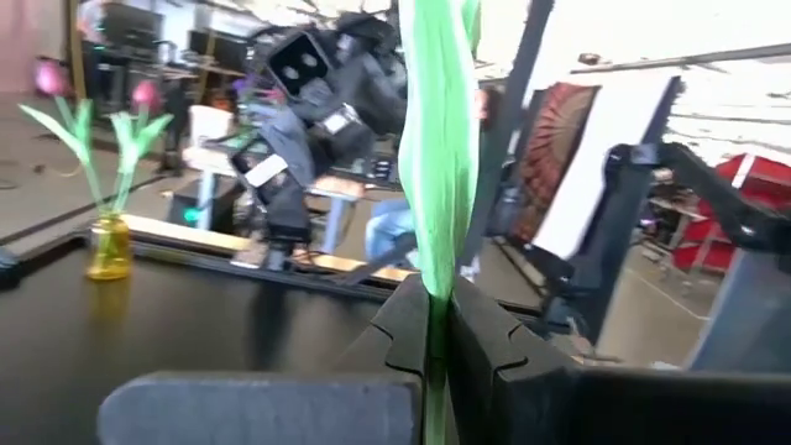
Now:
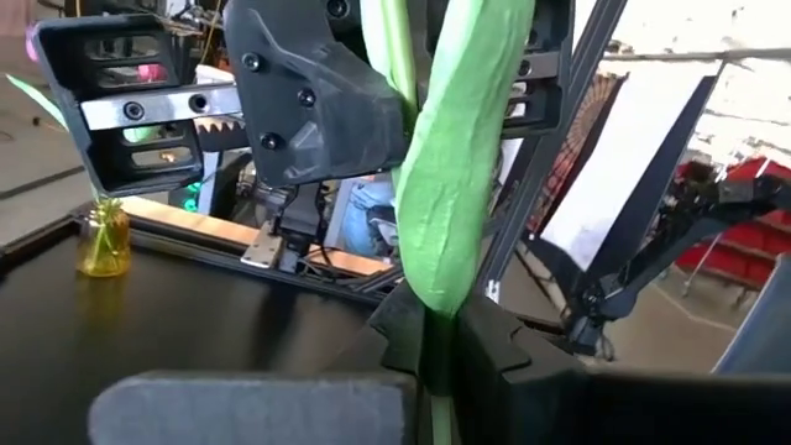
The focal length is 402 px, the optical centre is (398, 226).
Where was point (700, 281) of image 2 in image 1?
[701, 280]
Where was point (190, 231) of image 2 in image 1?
[186, 241]
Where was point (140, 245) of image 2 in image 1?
[140, 254]
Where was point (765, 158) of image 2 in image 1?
[746, 154]
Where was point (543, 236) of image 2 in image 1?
[536, 244]
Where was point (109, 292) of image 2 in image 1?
[113, 292]
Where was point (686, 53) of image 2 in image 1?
[661, 60]
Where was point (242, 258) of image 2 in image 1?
[233, 261]
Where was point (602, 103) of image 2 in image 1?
[581, 111]
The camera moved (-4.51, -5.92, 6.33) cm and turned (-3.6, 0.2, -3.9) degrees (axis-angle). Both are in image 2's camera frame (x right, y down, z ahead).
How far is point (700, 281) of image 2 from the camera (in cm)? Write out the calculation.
Match in image 1: (701, 280)
Lens distortion: small
With the camera's turn undone = (701, 280) rotated by (3.6, -0.2, 3.9) degrees = (693, 275)
Parallax in x = 693 - 700 = -7 px, too small to triangulate
Depth ≈ 459.1 cm
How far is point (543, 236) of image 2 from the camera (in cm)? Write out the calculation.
Match in image 1: (536, 244)
Lens distortion: small
With the camera's turn undone = (536, 244) rotated by (3.6, -0.2, 3.9) degrees = (534, 228)
Parallax in x = 534 - 543 = -9 px, too small to triangulate
Depth ≈ 329.6 cm
